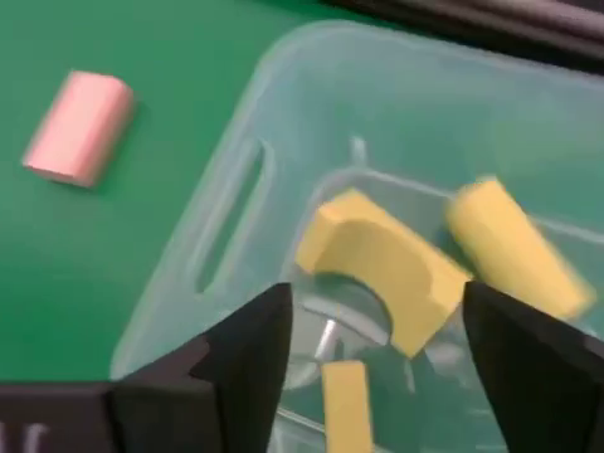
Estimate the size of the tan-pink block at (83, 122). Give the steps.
Physical size ≈ 6.3 cm
Edge pixels: (55, 179), (107, 75)
Size in pixels = √((107 − 55)² + (179 − 75)²) = 116 px
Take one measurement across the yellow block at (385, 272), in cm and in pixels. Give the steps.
Physical size ≈ 6.0 cm
Edge pixels: (315, 216), (445, 320)
Size in pixels = √((445 − 315)² + (320 − 216)²) = 166 px
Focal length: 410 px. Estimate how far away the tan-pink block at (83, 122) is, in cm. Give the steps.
Distance from the camera = focal length × physical size / size in pixels = 410 × 6.3 / 116 = 22.3 cm
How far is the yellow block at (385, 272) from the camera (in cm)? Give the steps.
Distance from the camera = focal length × physical size / size in pixels = 410 × 6.0 / 166 = 14.8 cm
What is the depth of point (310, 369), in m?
0.17
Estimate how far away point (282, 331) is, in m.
0.09
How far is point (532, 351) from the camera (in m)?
0.07
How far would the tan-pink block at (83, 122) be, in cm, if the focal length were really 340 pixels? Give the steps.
Distance from the camera = focal length × physical size / size in pixels = 340 × 6.3 / 116 = 18.5 cm
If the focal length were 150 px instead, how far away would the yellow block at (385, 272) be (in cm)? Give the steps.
Distance from the camera = focal length × physical size / size in pixels = 150 × 6.0 / 166 = 5.4 cm
